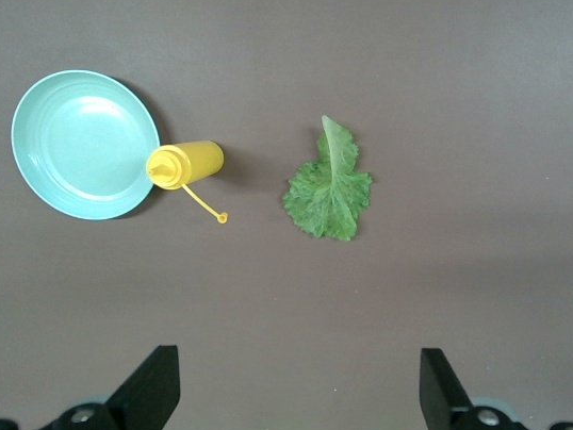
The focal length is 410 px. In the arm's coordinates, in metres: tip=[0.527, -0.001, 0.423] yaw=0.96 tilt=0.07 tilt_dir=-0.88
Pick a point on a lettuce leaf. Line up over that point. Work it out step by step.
Lettuce leaf: at (326, 198)
Where the gripper would land: (325, 196)
Offset right in the picture ≈ 0.001 m
Offset up in the picture ≈ -0.002 m
Picture right, in the arm's axes = (cos(yaw), sin(yaw)) = (cos(0.96), sin(0.96)) = (0.574, 0.819)
Picture up, in the arm's axes = (-sin(yaw), cos(yaw)) = (-0.819, 0.574)
Move = offset right × picture right + offset up × picture up = 0.001 × (0.574, 0.819) + (-0.002) × (-0.819, 0.574) = (0.002, 0.000) m
Target = tip + move = (0.527, -0.001) + (0.002, 0.000) = (0.529, -0.001) m
Distance to move = √(0.002² + 0.000²) = 0.002 m
Lined up already (within 0.02 m)? 0.002 < 0.02, so yes
